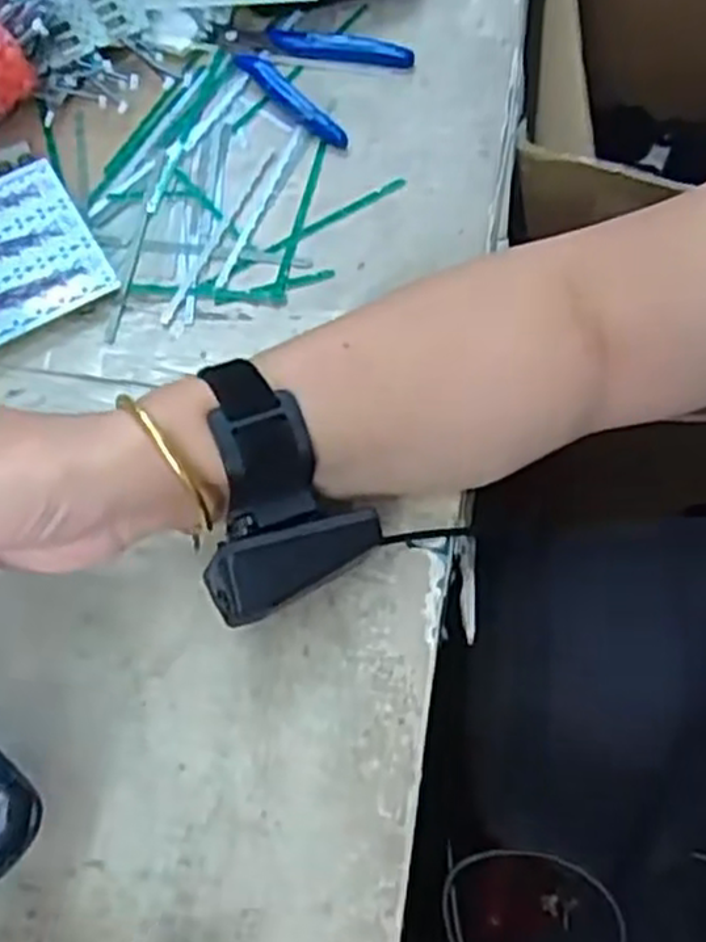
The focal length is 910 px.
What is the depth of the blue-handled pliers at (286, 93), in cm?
53.3
